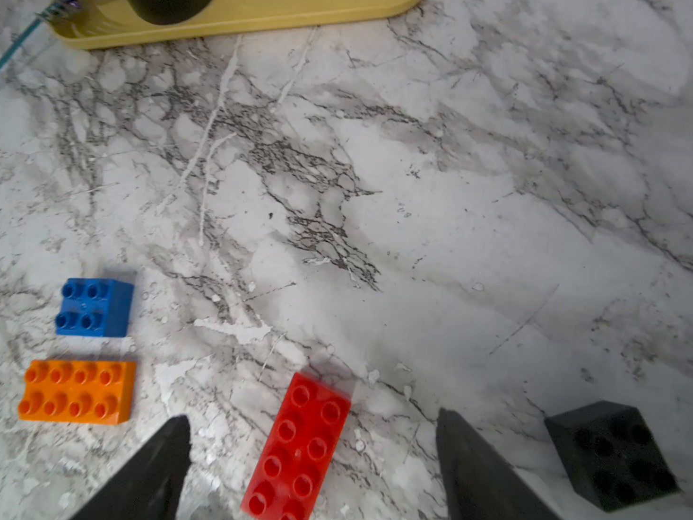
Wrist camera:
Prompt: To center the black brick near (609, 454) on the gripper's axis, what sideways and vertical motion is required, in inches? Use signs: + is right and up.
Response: 5.1, -1.8

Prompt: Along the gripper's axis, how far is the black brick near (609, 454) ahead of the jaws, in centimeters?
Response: 2.5

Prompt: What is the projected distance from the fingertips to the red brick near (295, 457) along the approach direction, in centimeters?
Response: 3.5

